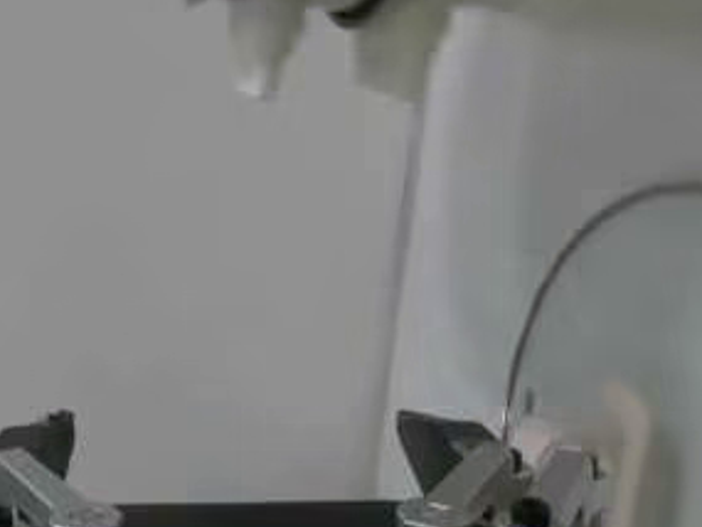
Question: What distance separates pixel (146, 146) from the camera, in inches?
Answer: 25.5 inches from the camera.

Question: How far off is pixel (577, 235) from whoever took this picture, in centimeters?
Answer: Roughly 45.5 centimeters from the viewpoint.

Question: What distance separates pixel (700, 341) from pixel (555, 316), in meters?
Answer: Somewhere around 0.111 meters.

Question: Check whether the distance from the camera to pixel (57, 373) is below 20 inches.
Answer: No.

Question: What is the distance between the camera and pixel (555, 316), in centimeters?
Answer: That's 46.9 centimeters.

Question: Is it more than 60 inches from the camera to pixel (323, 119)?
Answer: No.

